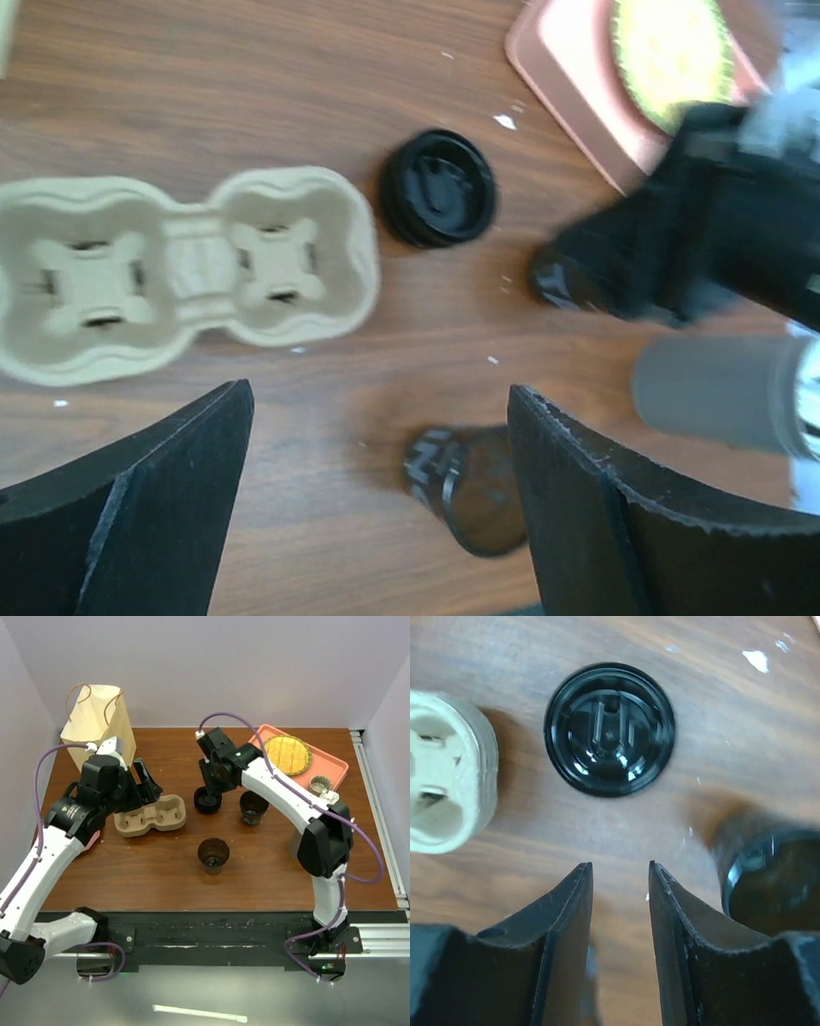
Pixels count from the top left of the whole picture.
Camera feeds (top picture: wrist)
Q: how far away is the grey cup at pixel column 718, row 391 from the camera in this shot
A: 475 mm.
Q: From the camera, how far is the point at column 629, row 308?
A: 260 mm.
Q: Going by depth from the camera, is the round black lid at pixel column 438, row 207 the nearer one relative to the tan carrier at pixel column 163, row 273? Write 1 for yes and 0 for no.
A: 0
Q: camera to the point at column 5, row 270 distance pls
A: 262 mm.
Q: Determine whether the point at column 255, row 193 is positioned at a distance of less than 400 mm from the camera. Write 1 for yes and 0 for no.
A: 1
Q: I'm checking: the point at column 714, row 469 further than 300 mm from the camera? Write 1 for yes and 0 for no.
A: 1
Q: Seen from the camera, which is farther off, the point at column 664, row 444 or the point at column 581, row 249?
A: The point at column 664, row 444.
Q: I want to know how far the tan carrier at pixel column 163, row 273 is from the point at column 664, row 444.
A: 518 mm.
